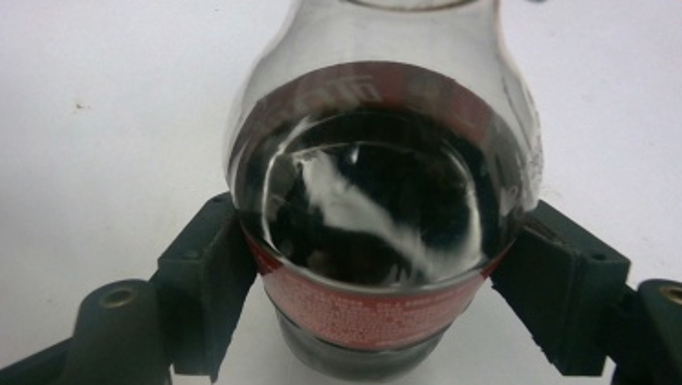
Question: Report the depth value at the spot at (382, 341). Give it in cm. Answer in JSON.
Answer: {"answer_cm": 8.9}

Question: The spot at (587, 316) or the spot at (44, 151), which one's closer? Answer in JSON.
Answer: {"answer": "spot at (587, 316)"}

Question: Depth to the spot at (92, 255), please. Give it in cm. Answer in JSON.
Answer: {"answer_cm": 19.4}

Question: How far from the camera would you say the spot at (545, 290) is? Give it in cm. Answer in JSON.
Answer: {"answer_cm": 8.1}

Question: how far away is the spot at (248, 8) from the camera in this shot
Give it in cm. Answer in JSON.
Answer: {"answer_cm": 30.3}

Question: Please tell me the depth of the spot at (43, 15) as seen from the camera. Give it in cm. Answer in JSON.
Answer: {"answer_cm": 30.1}

